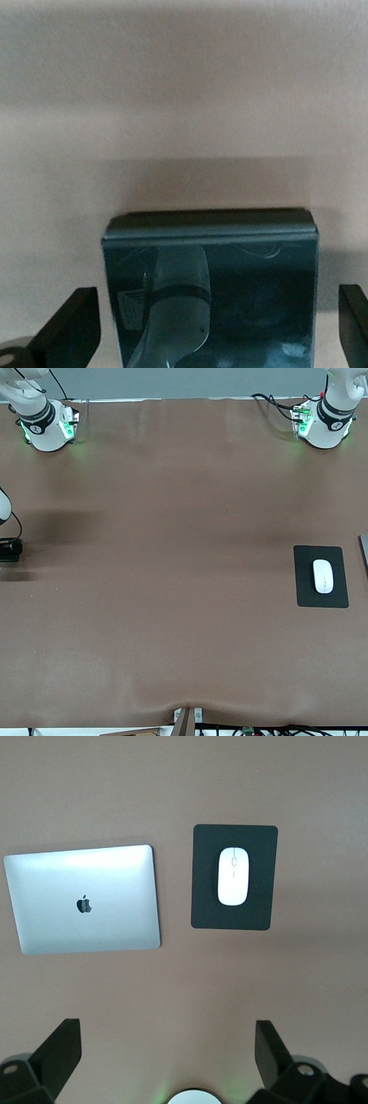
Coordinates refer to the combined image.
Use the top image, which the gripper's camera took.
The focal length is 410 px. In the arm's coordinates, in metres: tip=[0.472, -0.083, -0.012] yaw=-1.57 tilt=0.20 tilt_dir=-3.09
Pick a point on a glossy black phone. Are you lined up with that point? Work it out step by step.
Glossy black phone: pixel (209, 300)
Going straight down, the gripper lands at: (219, 293)
Gap right in the picture ≈ -0.002 m
Gap up in the picture ≈ 0.015 m
Picture right, in the arm's axes = (cos(yaw), sin(yaw)) = (cos(-1.57), sin(-1.57)) = (0.001, -1.000)
Picture up, in the arm's axes = (-sin(yaw), cos(yaw)) = (1.000, 0.001)
Move = gap right × picture right + gap up × picture up = -0.002 × (0.001, -1.000) + 0.015 × (1.000, 0.001) = (0.015, 0.002) m
Target = tip + move = (0.472, -0.083) + (0.015, 0.002) = (0.487, -0.081) m
Length of the move = √(0.015² + 0.002²) = 0.015 m
Lined up (within 0.02 m)? 0.015 < 0.02, so yes
